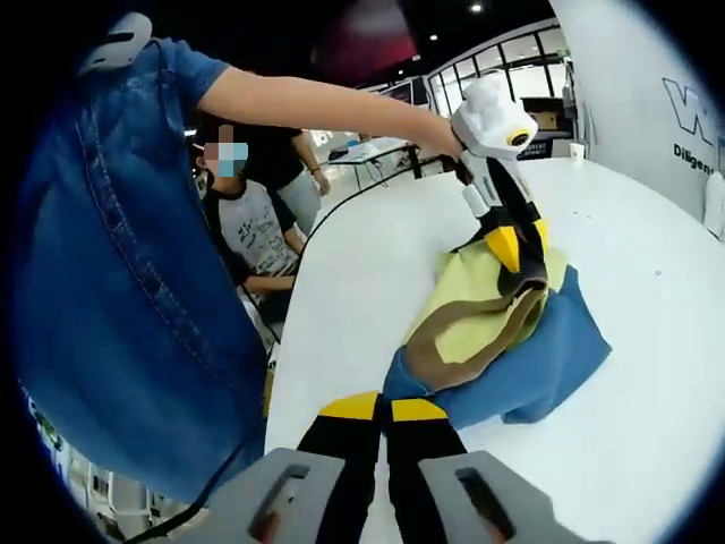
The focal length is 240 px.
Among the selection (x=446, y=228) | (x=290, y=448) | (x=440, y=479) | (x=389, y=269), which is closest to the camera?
(x=440, y=479)

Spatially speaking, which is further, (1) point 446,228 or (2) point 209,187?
(2) point 209,187

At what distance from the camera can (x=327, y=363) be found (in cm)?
27.1

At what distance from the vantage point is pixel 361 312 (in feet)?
1.073

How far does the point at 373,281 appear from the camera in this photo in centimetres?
37.6

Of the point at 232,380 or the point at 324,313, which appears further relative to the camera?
the point at 324,313

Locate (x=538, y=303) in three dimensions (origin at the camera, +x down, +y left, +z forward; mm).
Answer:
(17, -146, 182)

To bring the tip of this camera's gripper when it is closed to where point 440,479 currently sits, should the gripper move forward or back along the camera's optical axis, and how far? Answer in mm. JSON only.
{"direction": "back", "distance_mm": 84}

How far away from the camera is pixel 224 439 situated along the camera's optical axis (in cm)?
19.9

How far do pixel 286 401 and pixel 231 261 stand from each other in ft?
2.207

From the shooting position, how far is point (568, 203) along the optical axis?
41.3 centimetres

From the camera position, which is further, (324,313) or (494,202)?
(324,313)

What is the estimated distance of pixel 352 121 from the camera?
0.228 metres

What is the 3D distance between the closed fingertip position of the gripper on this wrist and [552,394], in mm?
130

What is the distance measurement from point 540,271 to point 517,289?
0.102ft

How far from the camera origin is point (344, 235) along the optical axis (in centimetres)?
54.8

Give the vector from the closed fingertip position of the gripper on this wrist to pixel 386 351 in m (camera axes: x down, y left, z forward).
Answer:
(0.021, 0.001, 0.135)

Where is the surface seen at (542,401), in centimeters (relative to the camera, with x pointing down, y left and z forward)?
(9.1, -12.8, 13.7)

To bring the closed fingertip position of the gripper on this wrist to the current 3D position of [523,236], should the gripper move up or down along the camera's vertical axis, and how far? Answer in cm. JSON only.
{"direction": "up", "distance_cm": 10.8}

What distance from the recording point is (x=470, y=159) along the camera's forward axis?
0.215 meters

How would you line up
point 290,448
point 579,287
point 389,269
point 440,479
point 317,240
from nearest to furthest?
point 440,479 < point 290,448 < point 579,287 < point 389,269 < point 317,240

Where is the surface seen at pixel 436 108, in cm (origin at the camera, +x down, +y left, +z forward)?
(-434.2, -145.9, 463.3)

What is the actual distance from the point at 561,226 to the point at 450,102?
5.804 m

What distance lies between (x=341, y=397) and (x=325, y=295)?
0.187 m

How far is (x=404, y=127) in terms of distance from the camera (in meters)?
0.235

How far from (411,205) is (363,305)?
0.357 metres

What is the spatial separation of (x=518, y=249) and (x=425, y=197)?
0.444 metres
